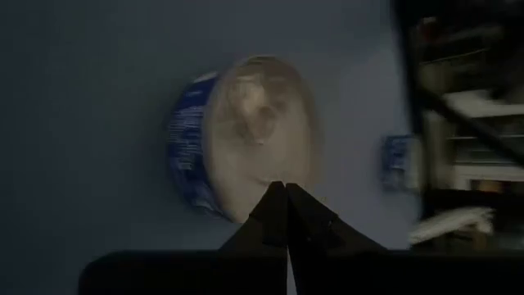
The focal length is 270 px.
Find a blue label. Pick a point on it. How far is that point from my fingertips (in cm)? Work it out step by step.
Where the fingertips would meet: pixel (288, 196), depth ~ 11.0 cm
Blue label: pixel (184, 128), depth ~ 11.7 cm
Ahead = object depth - fingertip depth = 11.7 - 11.0 = 0.7 cm
Right of the fingertips ~ -4.5 cm
Down from the fingertips ~ -2.9 cm
Straight-line distance = sqrt(ahead**2 + right**2 + down**2) = sqrt(0.7**2 + (-4.5)**2 + (-2.9)**2) = 5.4 cm
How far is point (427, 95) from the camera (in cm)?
45.5
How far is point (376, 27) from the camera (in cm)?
36.9
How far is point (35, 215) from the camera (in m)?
0.093
